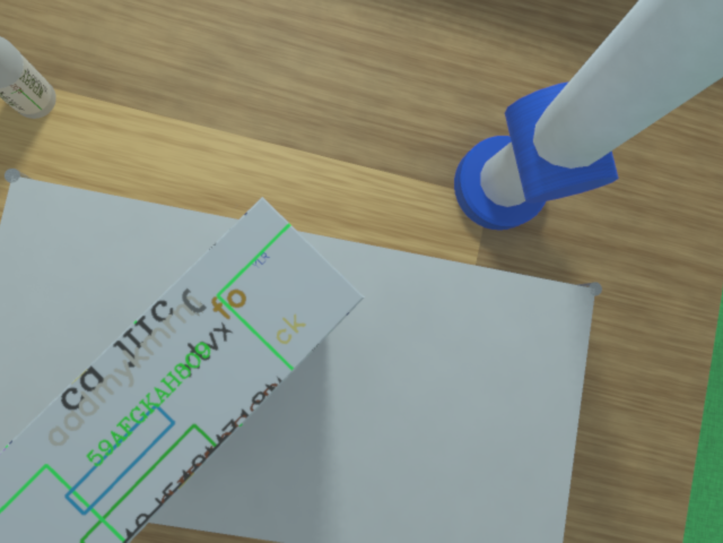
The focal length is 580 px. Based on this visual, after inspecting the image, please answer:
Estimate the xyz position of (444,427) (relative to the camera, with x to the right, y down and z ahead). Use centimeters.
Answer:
(6.6, 12.4, 46.5)

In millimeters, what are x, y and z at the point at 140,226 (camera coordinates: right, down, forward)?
(-173, -35, 447)

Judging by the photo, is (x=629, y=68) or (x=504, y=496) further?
(x=504, y=496)

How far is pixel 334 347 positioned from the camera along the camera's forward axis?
459 mm

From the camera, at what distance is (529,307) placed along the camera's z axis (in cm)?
48.4

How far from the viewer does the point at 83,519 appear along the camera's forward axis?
0.224 meters

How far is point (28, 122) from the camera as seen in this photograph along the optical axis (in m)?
0.678

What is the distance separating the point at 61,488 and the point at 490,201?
58.3cm

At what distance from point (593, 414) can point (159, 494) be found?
25.17 inches

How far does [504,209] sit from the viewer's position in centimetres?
71.1

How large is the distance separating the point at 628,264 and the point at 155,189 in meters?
0.607

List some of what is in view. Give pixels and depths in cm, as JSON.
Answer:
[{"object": "box", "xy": [162, 393], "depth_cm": 23.2}, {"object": "bottle", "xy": [3, 70], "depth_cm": 57.3}]

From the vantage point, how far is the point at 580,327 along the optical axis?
1.601 ft

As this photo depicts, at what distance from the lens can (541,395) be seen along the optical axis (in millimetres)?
478

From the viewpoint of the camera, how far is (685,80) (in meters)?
0.334

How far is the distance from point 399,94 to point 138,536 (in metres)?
0.617
